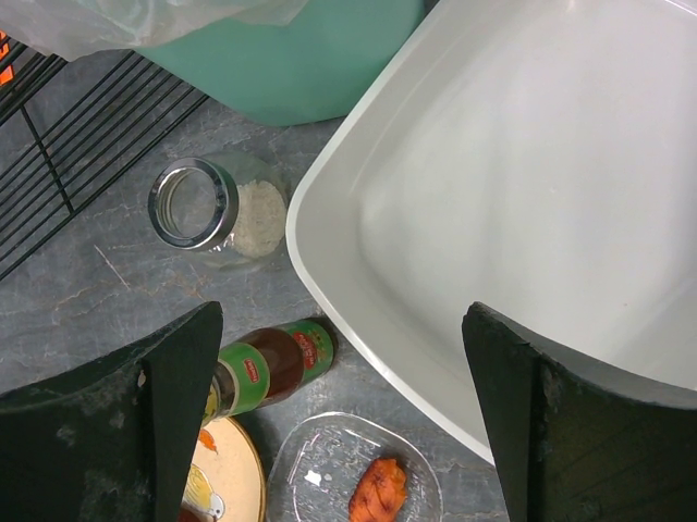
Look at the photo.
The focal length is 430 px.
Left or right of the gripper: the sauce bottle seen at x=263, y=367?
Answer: left
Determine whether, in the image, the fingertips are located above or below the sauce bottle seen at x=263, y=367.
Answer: above
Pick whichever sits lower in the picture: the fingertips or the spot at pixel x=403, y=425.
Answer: the spot at pixel x=403, y=425
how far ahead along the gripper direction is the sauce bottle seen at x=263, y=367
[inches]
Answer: 1.3
